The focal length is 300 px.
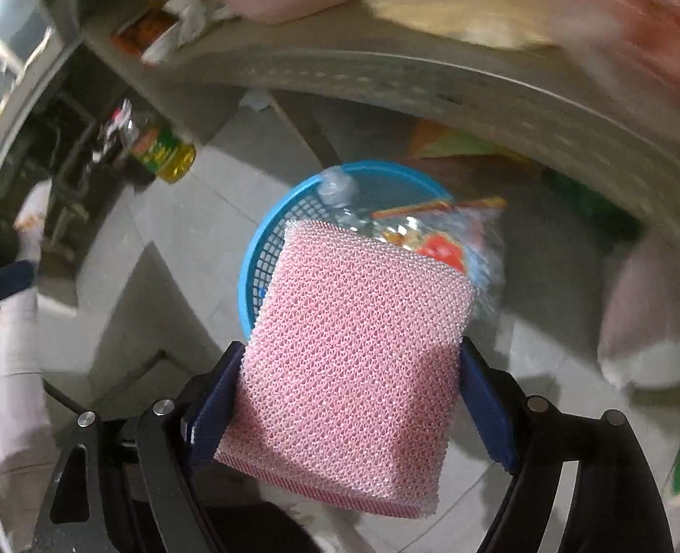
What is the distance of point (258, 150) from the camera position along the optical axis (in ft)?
2.487

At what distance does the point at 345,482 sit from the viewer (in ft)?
0.267

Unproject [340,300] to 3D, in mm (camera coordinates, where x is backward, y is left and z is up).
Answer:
(-111, 0, -9)

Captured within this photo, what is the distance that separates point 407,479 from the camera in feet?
0.261

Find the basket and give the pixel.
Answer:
(257, 259)

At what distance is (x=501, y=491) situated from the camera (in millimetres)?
294

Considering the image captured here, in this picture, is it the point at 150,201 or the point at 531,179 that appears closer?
the point at 531,179

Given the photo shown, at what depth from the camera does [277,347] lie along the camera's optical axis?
102 mm

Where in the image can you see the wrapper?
(443, 240)

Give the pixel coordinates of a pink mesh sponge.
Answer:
[360, 367]

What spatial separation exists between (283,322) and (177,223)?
84.0 cm

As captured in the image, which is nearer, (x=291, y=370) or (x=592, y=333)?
(x=291, y=370)

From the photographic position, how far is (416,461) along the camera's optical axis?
8.2cm

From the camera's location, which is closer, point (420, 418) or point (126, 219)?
point (420, 418)

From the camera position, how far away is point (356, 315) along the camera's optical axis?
108 mm

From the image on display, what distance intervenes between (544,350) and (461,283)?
30.9 centimetres

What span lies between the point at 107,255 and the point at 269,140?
836 millimetres

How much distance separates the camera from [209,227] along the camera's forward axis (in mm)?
716

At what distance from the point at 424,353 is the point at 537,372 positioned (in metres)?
0.321

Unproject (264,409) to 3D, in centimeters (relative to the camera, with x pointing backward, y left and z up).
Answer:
(-9.2, 2.5, -4.4)
